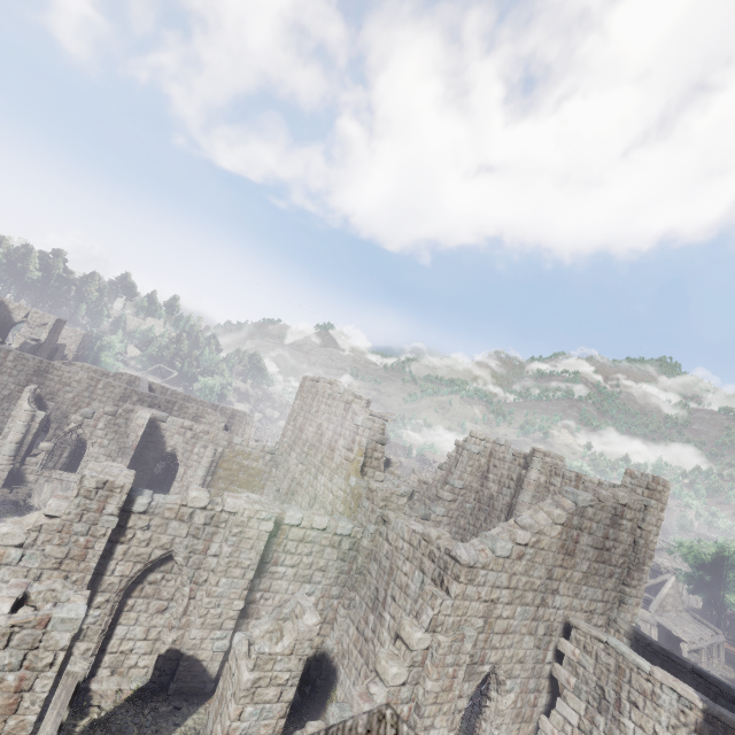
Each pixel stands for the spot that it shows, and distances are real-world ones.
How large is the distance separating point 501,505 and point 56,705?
20.6m

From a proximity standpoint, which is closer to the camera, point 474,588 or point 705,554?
point 474,588

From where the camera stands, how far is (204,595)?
12094 millimetres

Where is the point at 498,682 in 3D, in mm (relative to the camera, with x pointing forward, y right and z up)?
(12125, 4338, -10401)

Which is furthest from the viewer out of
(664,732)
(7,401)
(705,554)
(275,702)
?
(705,554)

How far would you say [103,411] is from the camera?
22.5 metres

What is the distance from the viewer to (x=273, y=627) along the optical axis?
902 centimetres

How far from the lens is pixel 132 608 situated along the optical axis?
37.9 ft

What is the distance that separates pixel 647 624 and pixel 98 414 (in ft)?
145

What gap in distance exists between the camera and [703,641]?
30359 mm

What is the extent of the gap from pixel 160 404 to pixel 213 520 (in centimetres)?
1843

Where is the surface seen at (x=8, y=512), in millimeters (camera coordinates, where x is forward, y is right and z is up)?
(17969, -17548, -7103)

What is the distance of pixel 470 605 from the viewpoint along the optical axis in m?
11.2

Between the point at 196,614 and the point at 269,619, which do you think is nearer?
the point at 269,619

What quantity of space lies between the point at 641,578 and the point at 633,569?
81 cm

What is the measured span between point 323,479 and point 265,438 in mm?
43026

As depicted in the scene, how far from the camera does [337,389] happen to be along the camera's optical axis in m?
23.7

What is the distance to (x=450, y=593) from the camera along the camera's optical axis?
1096cm

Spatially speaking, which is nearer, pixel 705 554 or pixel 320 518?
pixel 320 518

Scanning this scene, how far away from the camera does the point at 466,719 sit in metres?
15.0

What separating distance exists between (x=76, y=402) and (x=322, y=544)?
21437 mm

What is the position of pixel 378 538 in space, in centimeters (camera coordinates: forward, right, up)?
(1475, 44, -684)

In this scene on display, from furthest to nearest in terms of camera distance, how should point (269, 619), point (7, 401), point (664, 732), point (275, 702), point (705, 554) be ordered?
point (705, 554), point (7, 401), point (664, 732), point (269, 619), point (275, 702)
